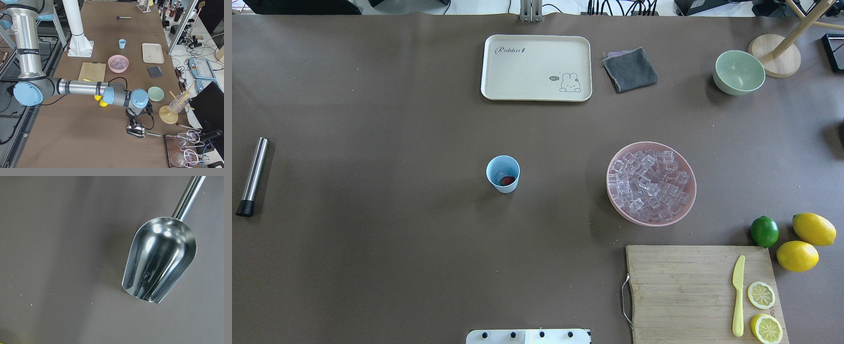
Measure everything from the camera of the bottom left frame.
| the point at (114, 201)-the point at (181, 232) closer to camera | the point at (181, 232) |
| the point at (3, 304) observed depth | 369 millimetres |
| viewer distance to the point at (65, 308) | 360 millimetres |
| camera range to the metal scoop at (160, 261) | 319 millimetres |
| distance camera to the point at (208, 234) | 334 millimetres |
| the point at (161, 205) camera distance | 338 millimetres |
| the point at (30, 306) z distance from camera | 365 millimetres |
